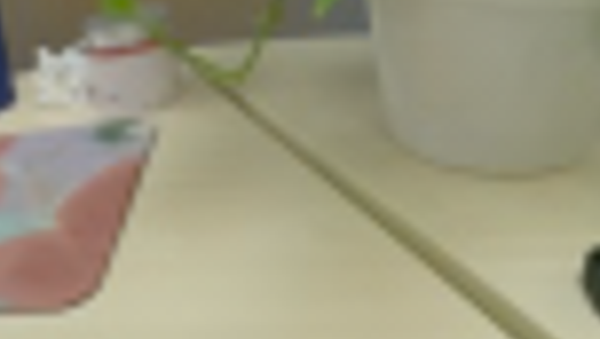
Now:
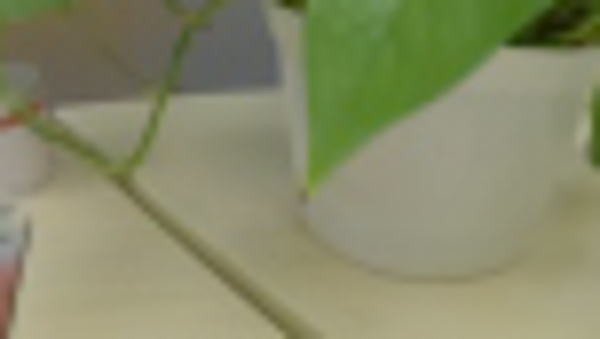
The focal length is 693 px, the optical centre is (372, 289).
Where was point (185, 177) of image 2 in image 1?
[292, 98]
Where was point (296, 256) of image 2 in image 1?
[378, 155]
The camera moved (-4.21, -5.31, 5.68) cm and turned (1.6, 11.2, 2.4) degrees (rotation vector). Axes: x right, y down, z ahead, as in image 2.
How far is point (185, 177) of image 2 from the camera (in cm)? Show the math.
In image 1: (292, 98)
Lens distortion: too large to triangulate
Depth by eye ~ 42.3 cm
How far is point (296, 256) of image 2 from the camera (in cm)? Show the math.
In image 1: (378, 155)
Lens distortion: small
With the camera's turn undone = (378, 155) rotated by (-1.6, -11.2, -2.4) degrees = (236, 175)
Disparity in y = 175 - 256 = -81 px
Pixels from centre = 175 - 289 = -114 px
Depth = (focal length * move down - pixels from centre * move ahead) / disparity = (693 * (-5.31) - (-114) * 5.68) / (-81) = (-3679.83 - (-647.52)) / (-81) = -3032.31 / (-81) = 37.4 cm
